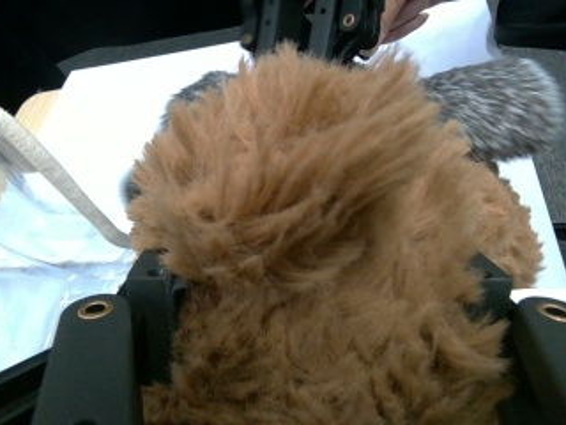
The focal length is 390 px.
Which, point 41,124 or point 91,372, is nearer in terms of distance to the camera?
point 91,372

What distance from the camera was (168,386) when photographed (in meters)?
0.074

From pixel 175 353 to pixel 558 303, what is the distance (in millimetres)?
73

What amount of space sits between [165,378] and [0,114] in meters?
0.165

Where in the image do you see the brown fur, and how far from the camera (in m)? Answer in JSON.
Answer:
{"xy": [315, 220], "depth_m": 0.068}

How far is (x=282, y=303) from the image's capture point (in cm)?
7.1

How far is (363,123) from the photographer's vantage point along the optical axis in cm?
6.8

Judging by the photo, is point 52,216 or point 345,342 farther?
point 52,216

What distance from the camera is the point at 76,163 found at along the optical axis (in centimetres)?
39.8

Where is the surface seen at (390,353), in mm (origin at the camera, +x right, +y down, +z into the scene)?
(19, 25, 69)

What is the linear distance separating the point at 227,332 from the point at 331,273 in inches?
0.86

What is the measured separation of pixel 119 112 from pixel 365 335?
434 millimetres

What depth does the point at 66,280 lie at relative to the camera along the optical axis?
32.2cm

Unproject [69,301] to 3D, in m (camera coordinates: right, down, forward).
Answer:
(-0.177, 0.074, 0.310)

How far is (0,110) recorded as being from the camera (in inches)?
6.79

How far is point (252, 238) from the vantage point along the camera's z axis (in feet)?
0.226

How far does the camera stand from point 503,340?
0.241ft

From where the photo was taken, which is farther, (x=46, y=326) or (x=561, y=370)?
(x=46, y=326)
